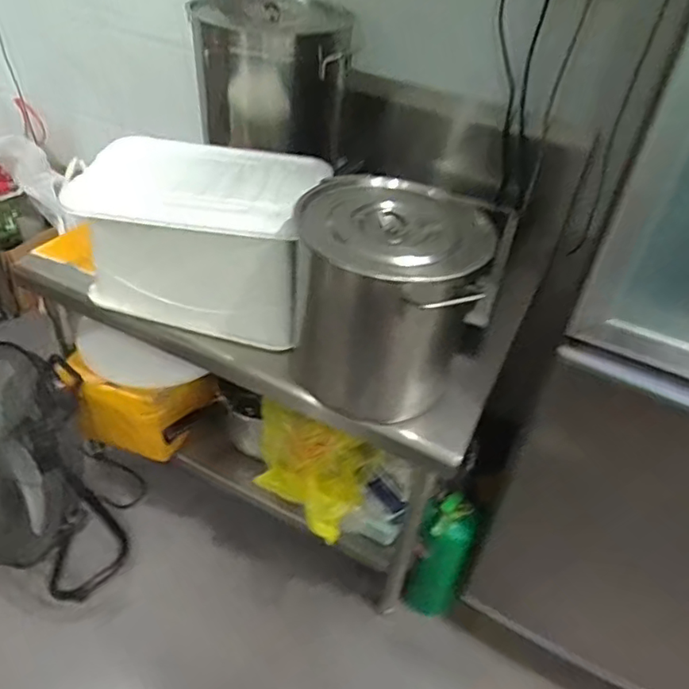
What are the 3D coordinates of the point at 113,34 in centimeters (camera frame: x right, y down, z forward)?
(-70.8, -94.8, 180.9)

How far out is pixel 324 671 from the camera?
1306 mm

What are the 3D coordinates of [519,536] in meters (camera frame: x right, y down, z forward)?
(0.329, 0.361, 1.111)

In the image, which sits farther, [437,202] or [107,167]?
[107,167]

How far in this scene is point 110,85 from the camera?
6.157 ft

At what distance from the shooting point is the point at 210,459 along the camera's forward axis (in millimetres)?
1438

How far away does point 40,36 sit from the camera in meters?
1.838

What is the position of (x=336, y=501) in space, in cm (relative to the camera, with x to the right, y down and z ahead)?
(-1.5, 30.7, 115.8)

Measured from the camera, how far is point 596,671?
1.131 meters

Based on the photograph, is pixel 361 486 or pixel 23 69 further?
pixel 23 69

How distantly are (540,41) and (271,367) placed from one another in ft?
2.824

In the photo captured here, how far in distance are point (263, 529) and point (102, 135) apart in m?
1.390

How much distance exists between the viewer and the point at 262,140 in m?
1.325

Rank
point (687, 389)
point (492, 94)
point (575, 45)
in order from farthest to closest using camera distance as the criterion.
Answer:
point (492, 94) > point (575, 45) > point (687, 389)

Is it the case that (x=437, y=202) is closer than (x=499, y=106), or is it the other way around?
(x=437, y=202)

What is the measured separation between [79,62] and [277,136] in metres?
0.966

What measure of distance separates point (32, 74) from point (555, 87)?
1.613 m

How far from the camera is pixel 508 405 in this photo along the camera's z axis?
3.557 ft

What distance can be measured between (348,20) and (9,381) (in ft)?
3.467

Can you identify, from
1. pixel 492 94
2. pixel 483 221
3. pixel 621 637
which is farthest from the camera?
pixel 492 94

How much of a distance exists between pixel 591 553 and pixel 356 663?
0.595 m

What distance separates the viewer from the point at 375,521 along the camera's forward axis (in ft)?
3.972

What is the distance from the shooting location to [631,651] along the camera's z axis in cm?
106.3
